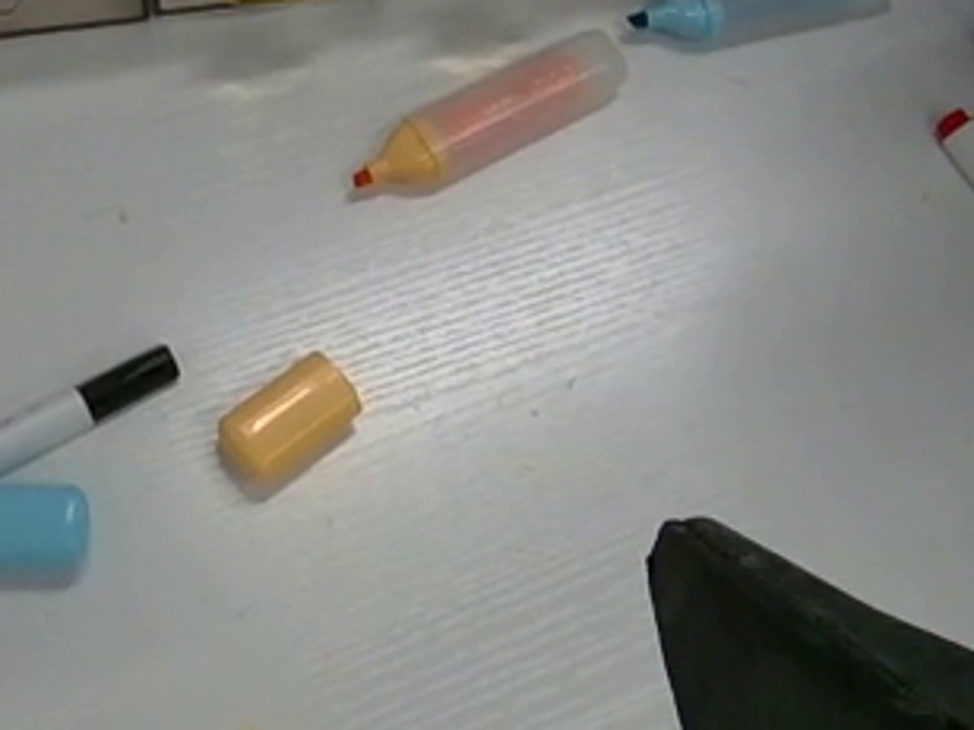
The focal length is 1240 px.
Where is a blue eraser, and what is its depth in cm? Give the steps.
Position in the image: (1, 529)
Endpoints: (15, 485), (15, 576)
Apparent span = 576 - 485 = 91 px
Physical span ≈ 2.6 cm
Distance from the camera = focal length · physical span / apparent span = 1240 · 2.6 / 91 = 35.4 cm
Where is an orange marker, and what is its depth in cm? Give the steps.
Position in the image: (558, 86)
Endpoints: (469, 85), (504, 155)
Apparent span = √((504 - 469)² + (155 - 85)²) = 78 px
Physical span ≈ 2.6 cm
Distance from the camera = focal length · physical span / apparent span = 1240 · 2.6 / 78 = 41.3 cm
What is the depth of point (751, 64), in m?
0.433
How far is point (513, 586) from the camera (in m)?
0.371
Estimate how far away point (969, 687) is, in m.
0.090
